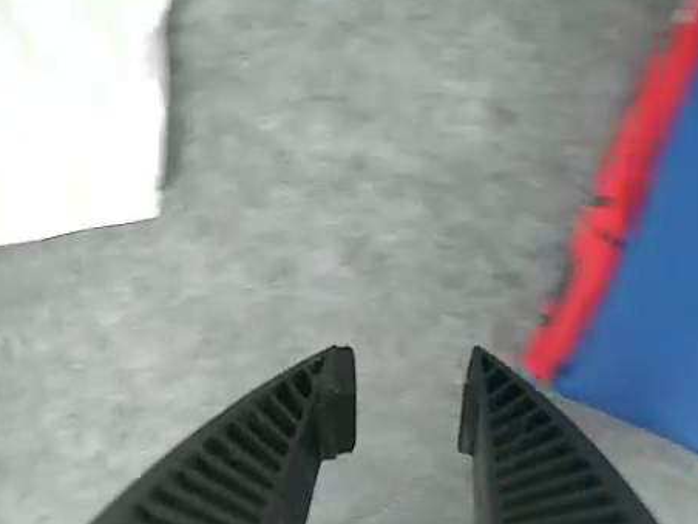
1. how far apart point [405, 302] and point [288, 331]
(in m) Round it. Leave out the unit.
0.04
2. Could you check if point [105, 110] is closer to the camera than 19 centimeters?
Nope
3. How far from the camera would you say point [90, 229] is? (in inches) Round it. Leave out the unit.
10
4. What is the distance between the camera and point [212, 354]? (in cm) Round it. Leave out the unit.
26
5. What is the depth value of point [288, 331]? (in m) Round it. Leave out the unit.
0.26
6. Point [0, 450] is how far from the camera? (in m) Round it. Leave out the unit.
0.28
